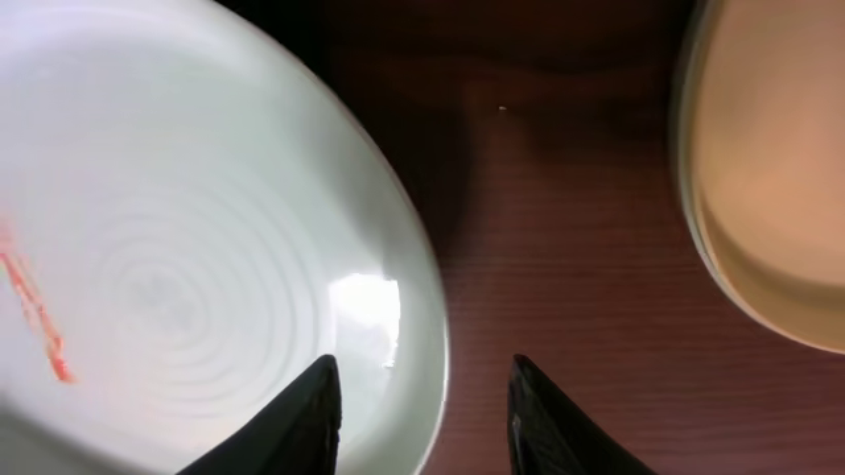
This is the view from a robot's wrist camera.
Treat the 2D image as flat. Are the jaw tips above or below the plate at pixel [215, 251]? below
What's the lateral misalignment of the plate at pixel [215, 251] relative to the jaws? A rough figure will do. left 7 cm
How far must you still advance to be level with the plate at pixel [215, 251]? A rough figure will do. around 6 cm
